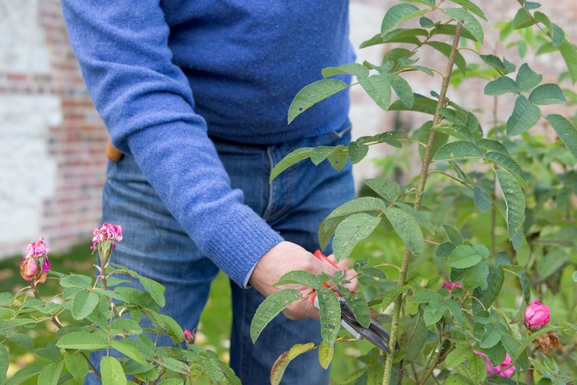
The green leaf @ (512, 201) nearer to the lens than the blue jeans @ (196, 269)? Yes
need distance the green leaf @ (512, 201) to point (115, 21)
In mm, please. Around 640 mm
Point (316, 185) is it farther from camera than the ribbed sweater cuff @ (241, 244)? Yes
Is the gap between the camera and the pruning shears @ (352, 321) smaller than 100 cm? No
